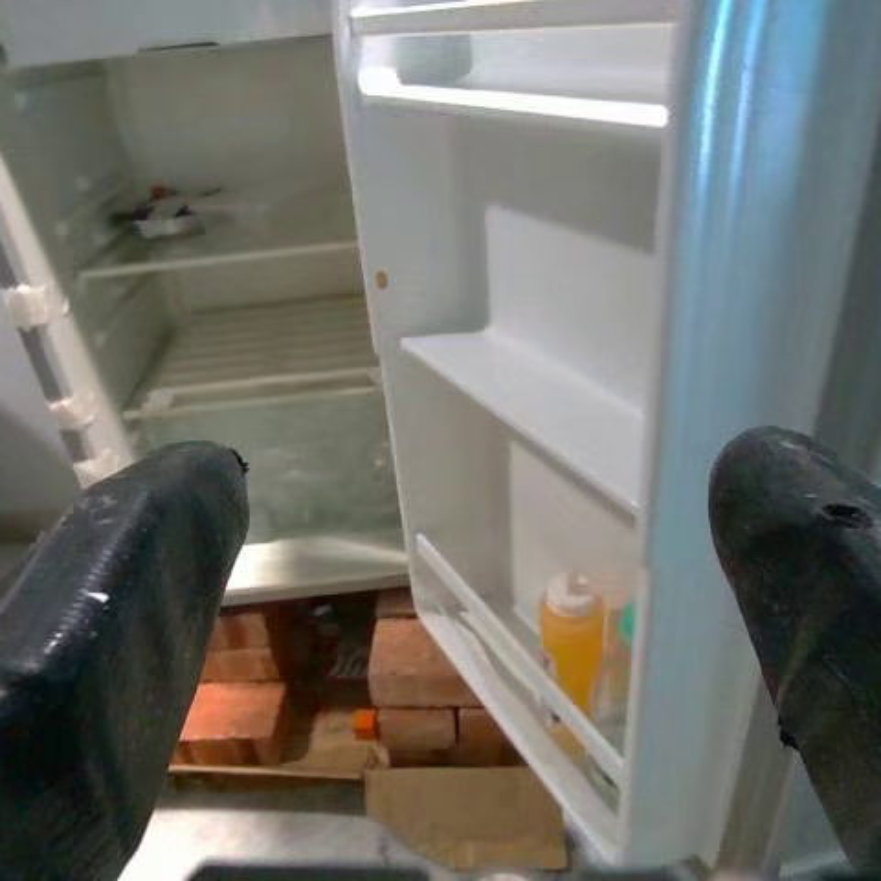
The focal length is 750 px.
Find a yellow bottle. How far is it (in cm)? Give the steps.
Position in the image: (569, 610)
Opposite edges: (568, 695), (574, 574)
Span in the image = sqrt((574 - 568)^2 + (695 - 574)^2) = 121 px
Physical span ≈ 9.3 cm
Distance from the camera = focal length * physical span / span in the image = 750 * 9.3 / 121 = 57.6 cm
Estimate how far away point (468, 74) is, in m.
0.546
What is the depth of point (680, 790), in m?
0.508
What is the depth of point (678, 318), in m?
0.321
